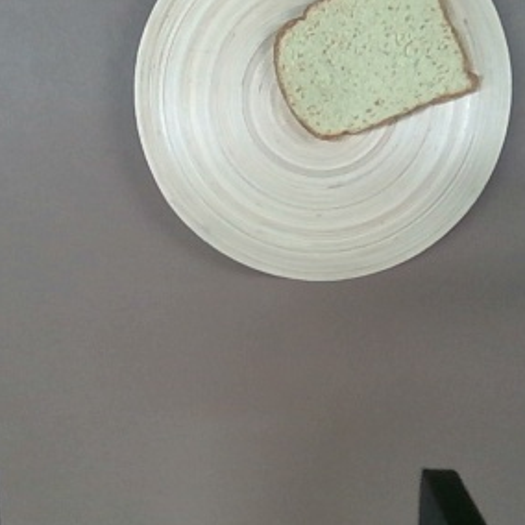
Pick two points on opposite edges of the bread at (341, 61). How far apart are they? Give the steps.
Real span ≈ 13.9 cm
Edge pixels: (282, 86), (448, 18)
Apparent span = sqrt((448 - 282)^2 + (86 - 18)^2) = 179 px
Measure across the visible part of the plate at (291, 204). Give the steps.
Real span ≈ 30.0 cm
Edge pixels: (135, 89), (509, 89)
Apparent span = 509 - 135 = 374 px
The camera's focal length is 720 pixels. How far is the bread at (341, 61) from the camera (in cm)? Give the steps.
Depth = focal length * real span / apparent span = 720 * 13.9 / 179 = 55.9 cm
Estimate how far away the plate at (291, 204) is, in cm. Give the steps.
Depth = focal length * real span / apparent span = 720 * 30.0 / 374 = 57.8 cm
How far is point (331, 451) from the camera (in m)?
0.68
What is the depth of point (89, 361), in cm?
66.2
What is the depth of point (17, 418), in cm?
67.3
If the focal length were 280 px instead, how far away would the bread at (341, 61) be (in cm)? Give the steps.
Depth = focal length * real span / apparent span = 280 * 13.9 / 179 = 21.7 cm
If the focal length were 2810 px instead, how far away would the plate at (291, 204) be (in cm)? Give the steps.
Depth = focal length * real span / apparent span = 2810 * 30.0 / 374 = 225.4 cm
